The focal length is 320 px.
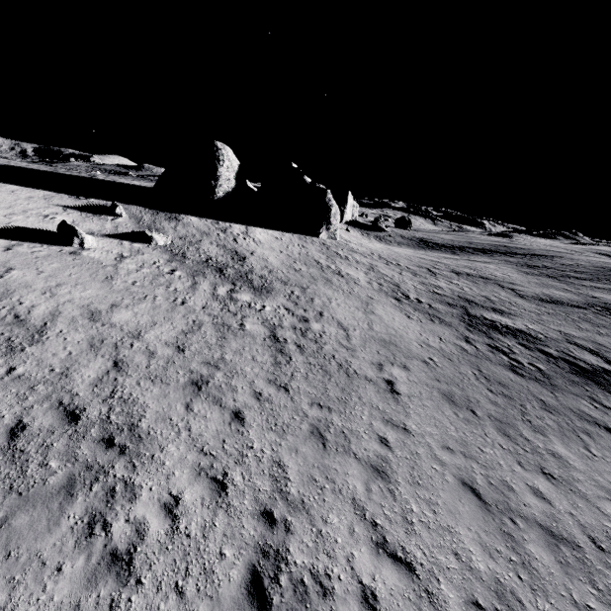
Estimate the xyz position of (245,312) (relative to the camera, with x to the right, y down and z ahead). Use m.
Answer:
(-2.99, 0.37, 15.81)

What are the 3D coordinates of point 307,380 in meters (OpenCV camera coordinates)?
(0.09, 2.74, 11.58)

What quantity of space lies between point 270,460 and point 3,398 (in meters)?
6.82

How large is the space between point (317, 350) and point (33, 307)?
35.8 ft

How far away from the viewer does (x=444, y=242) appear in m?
77.8

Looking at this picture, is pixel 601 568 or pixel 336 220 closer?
pixel 601 568

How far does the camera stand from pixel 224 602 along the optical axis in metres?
5.11

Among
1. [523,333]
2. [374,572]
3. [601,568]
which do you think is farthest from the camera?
[523,333]

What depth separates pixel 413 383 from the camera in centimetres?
1269

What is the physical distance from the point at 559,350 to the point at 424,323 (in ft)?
24.8

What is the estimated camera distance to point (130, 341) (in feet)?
37.3

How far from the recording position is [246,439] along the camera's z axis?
27.6 feet

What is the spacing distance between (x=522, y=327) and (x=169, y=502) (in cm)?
2262

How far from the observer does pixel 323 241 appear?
119 feet

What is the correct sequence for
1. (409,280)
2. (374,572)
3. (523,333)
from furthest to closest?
(409,280)
(523,333)
(374,572)

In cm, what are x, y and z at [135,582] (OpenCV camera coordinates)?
(-277, 452, 511)

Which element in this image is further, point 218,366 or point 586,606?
point 218,366

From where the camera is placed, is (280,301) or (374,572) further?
(280,301)

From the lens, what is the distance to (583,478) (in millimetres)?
9153

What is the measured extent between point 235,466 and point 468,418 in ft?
26.7

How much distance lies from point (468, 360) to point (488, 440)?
5.89m

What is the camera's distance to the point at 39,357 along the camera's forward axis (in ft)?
31.1

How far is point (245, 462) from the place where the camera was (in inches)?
305
